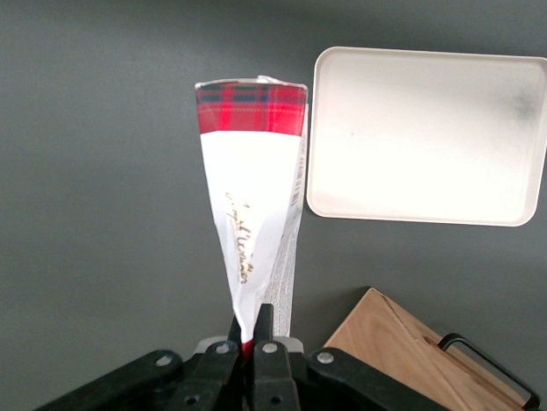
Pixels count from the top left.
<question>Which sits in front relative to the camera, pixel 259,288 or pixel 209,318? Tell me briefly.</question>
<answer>Pixel 259,288, it seems.</answer>
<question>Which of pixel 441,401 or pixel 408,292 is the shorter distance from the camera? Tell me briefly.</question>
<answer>Looks like pixel 441,401.</answer>
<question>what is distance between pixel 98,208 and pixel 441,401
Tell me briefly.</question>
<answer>Straight line: 554 mm.</answer>
